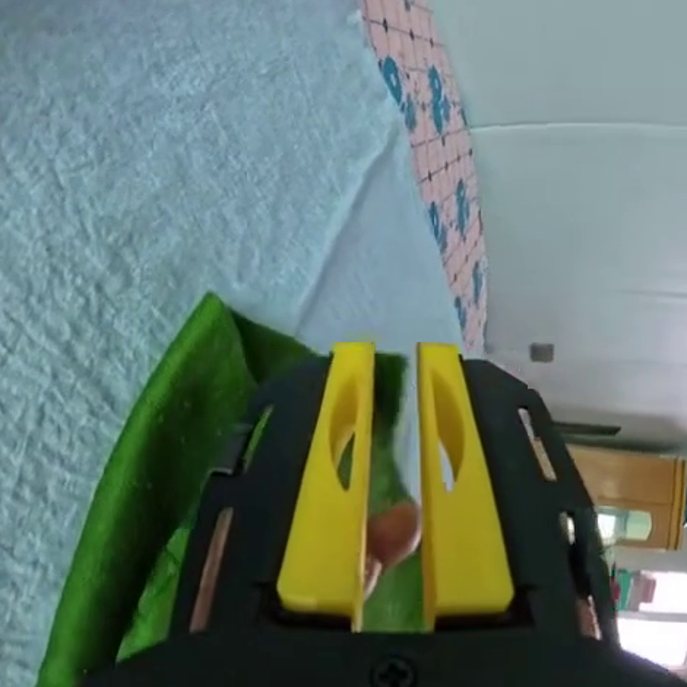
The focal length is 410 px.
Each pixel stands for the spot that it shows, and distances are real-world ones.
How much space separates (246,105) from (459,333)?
0.553m

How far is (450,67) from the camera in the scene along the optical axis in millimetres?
595

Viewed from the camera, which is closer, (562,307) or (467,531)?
(467,531)

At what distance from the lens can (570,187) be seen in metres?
0.748

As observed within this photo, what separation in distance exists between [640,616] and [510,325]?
317.0 centimetres

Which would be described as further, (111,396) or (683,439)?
(683,439)

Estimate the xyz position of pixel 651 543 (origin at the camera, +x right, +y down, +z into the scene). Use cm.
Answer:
(217.1, 143.5, 222.7)

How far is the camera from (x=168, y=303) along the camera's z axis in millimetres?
190

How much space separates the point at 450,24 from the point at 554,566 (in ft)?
2.339

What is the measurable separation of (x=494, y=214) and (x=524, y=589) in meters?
0.973

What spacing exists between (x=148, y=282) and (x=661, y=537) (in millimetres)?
3381

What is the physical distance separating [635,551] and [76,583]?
3769 mm

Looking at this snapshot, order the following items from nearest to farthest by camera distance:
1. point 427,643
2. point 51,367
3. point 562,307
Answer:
point 427,643 → point 51,367 → point 562,307

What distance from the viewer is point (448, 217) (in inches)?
24.62

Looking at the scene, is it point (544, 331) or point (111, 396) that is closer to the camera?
point (111, 396)

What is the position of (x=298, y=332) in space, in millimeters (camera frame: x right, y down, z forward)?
(-31, -8, 284)

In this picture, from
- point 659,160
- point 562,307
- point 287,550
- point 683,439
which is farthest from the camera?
point 683,439

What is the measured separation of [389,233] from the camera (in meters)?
0.405

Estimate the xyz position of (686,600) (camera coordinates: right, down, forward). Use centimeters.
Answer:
(281.7, 216.6, 228.0)

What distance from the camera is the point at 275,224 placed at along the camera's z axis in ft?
0.834

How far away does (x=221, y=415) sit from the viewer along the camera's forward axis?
199 millimetres

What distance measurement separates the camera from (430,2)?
49.2 cm

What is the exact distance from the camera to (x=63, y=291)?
0.142 metres
